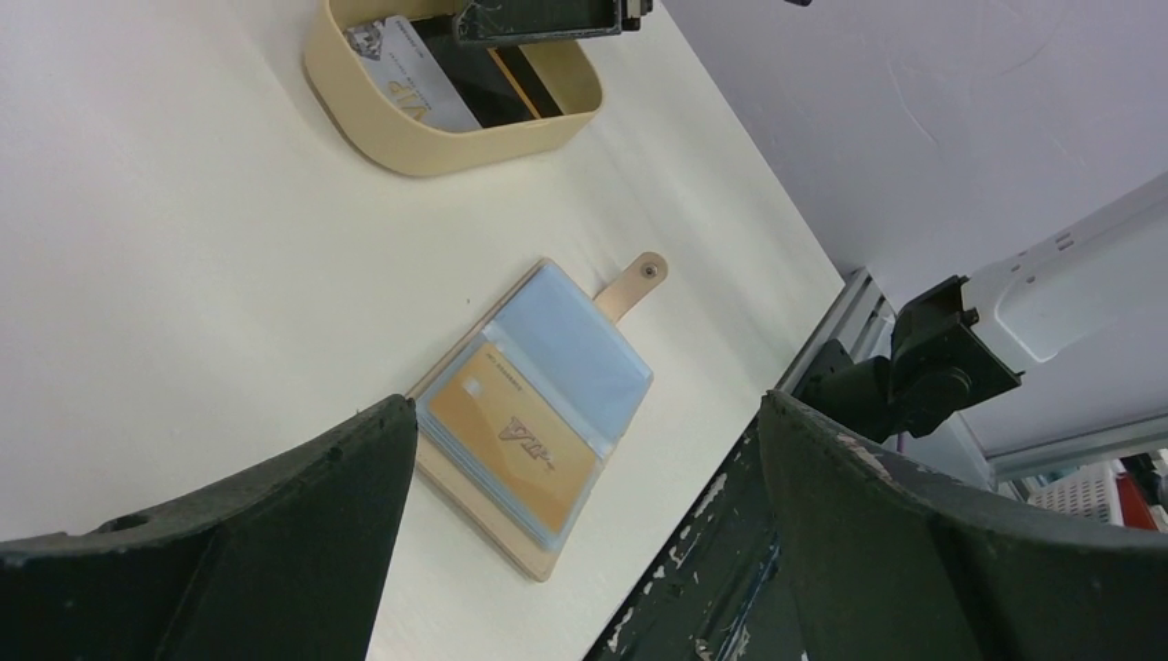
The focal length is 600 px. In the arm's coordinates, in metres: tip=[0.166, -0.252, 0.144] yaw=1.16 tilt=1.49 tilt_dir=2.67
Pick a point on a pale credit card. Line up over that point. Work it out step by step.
Pale credit card: pixel (402, 69)
Where the gripper would land: (380, 525)
Offset right in the picture ≈ -0.043 m (measured parallel to the ground, though from here the point appears right of the landing spot)
Offset up in the picture ≈ 0.237 m
Picture right, in the arm's axes = (cos(yaw), sin(yaw)) = (cos(1.16), sin(1.16)) = (0.399, 0.917)
Picture up, in the arm's axes = (-sin(yaw), cos(yaw)) = (-0.917, 0.399)
Move = offset right × picture right + offset up × picture up = -0.043 × (0.399, 0.917) + 0.237 × (-0.917, 0.399) = (-0.234, 0.055) m
New position = tip + move = (0.166, -0.252) + (-0.234, 0.055) = (-0.068, -0.197) m
Distance to move = √((-0.234)² + 0.055²) = 0.240 m
Lined up before moving (within 0.02 m)? 0.240 ≥ 0.02, so no
